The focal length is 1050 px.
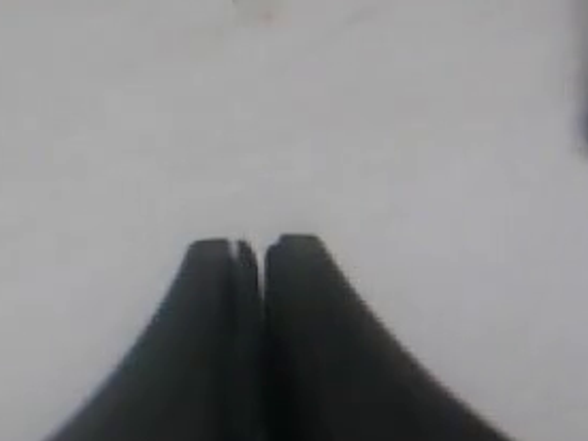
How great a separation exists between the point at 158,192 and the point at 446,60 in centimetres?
10.9

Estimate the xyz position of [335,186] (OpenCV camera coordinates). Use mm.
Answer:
(13, -11, 338)

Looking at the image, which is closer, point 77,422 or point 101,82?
point 77,422

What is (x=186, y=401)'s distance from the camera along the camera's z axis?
0.083 meters

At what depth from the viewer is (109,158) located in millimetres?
324

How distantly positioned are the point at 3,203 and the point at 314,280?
226 millimetres

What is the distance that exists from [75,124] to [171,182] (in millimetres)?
35

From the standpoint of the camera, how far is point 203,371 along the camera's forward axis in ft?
0.287

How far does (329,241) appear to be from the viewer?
1.094ft

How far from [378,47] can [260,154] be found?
0.187ft

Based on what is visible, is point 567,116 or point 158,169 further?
point 567,116

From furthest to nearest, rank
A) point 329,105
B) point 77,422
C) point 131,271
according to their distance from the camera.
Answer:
point 329,105, point 131,271, point 77,422

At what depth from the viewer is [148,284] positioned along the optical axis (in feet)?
1.043

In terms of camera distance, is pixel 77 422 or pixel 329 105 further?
pixel 329 105

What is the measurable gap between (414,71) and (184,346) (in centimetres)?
27.3

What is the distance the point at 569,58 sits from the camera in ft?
1.202

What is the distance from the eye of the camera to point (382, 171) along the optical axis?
0.342m

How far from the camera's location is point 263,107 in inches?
13.34

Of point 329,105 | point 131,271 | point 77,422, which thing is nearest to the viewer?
point 77,422

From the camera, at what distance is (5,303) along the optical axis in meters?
0.307

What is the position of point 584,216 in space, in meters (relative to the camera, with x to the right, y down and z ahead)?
(0.096, -0.002, 0.354)

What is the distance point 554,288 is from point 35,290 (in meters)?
0.163

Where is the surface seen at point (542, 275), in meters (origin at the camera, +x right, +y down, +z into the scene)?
(0.079, 0.017, 0.346)
